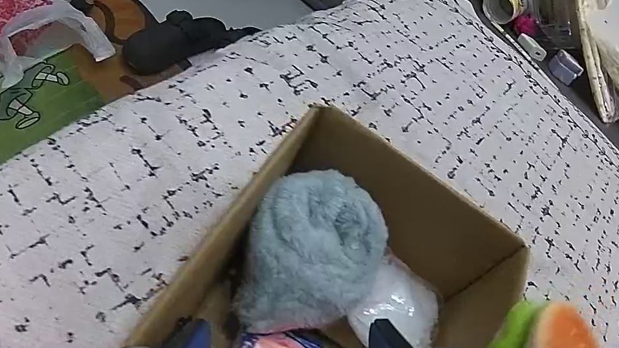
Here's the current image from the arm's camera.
> Estimate how far from the lens the grey-blue plush is. (in cm) No need to be exact. Tell me briefly.
The grey-blue plush lies at roughly 24 cm from the camera.
> What's the actual width across the grey-blue plush in cm? No need to be exact. Tell me briefly.
The physical width of the grey-blue plush comes out to 7 cm.
> Depth of the cardboard box seen at x=475, y=261 from the viewer in cm? No need to be exact. Tell me briefly.
The range from the camera to the cardboard box seen at x=475, y=261 is 28 cm.
